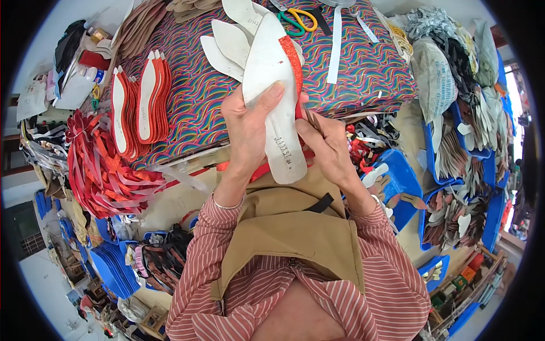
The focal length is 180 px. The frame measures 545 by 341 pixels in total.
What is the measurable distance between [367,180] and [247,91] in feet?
3.425

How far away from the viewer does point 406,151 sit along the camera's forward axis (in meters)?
0.993

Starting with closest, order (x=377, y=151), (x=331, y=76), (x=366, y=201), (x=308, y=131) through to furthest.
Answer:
1. (x=308, y=131)
2. (x=366, y=201)
3. (x=331, y=76)
4. (x=377, y=151)

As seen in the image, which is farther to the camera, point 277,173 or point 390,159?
point 390,159

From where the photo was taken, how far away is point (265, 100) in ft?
0.652

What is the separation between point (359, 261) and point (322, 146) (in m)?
0.165

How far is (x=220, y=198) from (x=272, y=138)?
0.134 meters

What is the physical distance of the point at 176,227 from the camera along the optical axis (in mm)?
1013

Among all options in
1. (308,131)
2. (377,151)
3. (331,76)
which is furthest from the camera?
(377,151)

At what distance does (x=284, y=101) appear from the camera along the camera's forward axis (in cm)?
21.6

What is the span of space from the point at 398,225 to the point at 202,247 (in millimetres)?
1266

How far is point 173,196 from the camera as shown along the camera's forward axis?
47.50 inches

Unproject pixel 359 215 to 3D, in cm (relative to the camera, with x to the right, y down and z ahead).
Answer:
(17.3, 9.2, 30.1)

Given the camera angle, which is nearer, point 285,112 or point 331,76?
point 285,112

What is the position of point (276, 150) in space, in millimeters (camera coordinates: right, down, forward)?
(8, -26, 250)

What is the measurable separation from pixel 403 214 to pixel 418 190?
217 millimetres

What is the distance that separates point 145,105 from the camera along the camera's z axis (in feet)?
1.105

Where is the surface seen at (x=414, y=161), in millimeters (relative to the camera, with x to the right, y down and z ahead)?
(1112, -47, 1009)

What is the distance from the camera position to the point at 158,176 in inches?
20.22

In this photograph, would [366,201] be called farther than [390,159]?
No

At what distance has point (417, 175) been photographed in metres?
1.010

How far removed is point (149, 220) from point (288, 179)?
1632 mm

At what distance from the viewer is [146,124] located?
34.3 cm
